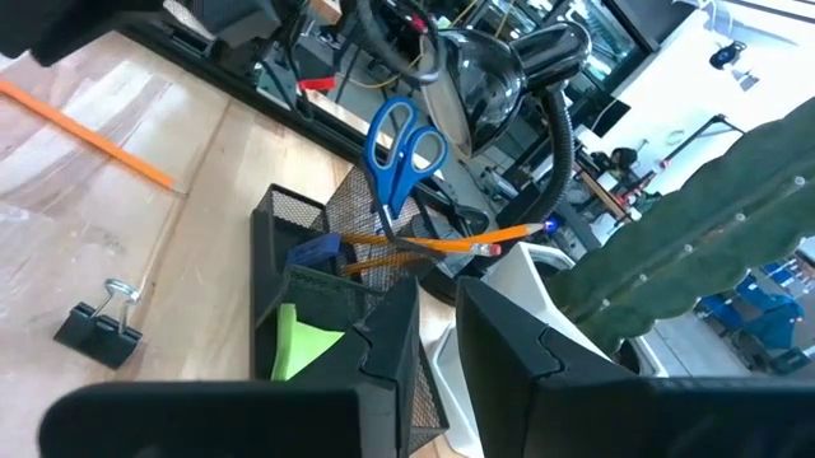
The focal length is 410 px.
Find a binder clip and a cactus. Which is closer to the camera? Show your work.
Binder clip: at (99, 336), depth ≈ 20.0 cm
Cactus: at (731, 223), depth ≈ 24.1 cm
Compare the depths: 20.0 < 24.1
Closer: binder clip
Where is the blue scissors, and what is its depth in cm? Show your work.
Pixel: (397, 176)
Opposite edges: (368, 131), (422, 177)
Span in the image = √((422 − 368)² + (177 − 131)²) = 71 px
Actual span ≈ 5.9 cm
Depth = focal length × actual span / span in the image = 410 × 5.9 / 71 = 34.1 cm
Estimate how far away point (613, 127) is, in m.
3.65
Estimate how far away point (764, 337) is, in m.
4.87
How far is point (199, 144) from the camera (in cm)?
38.0
